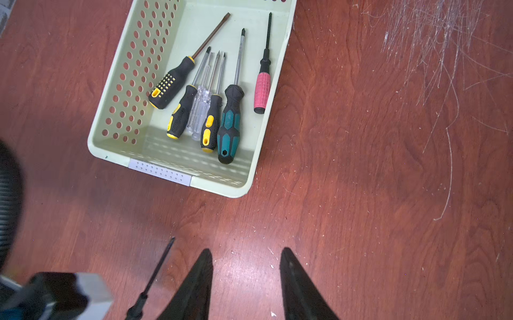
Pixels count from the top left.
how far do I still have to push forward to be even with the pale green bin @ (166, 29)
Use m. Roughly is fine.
About 0.29 metres.
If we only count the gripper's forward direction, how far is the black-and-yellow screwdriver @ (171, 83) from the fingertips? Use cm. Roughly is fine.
About 24 centimetres.
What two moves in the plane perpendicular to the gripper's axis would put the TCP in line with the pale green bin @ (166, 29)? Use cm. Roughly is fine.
Left: 14 centimetres / up: 13 centimetres.
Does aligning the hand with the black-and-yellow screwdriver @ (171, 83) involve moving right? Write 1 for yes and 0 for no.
0
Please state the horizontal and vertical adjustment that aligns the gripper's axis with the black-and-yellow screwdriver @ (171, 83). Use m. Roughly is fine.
Left: 0.13 metres / up: 0.06 metres.
